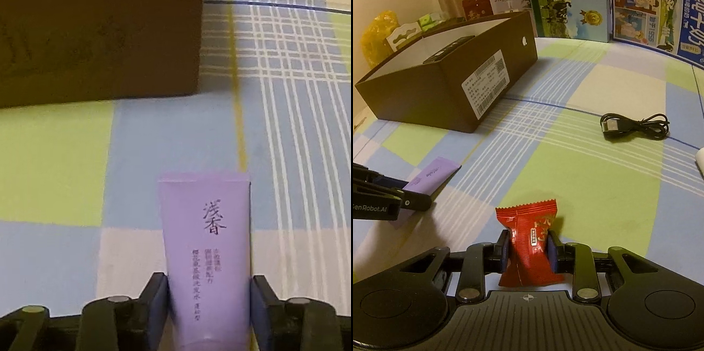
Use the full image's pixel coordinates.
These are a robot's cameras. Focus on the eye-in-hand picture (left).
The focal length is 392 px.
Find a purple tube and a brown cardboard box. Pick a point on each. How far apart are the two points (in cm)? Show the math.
Purple tube: pixel (206, 244), depth ≈ 13.7 cm
Brown cardboard box: pixel (11, 13), depth ≈ 14.8 cm
Offset in the image plane ≈ 13.3 cm
Depth offset = 14.8 − 13.7 = 1.1 cm
Distance = √(offset in the image plane² + depth offset²) = √(13.3² + 1.1²) = 13.3 cm
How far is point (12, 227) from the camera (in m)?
0.18
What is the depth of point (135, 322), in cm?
10.0
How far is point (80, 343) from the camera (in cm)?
7.6
